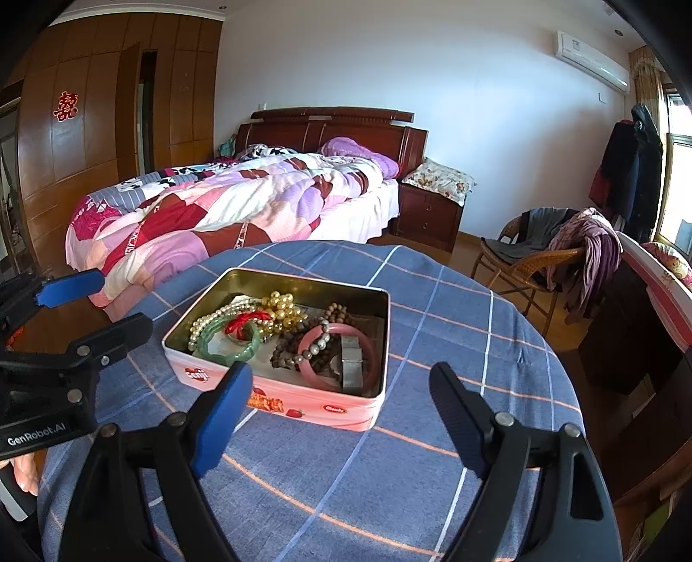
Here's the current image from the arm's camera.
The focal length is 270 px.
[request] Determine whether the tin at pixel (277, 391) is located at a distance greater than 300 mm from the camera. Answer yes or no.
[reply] no
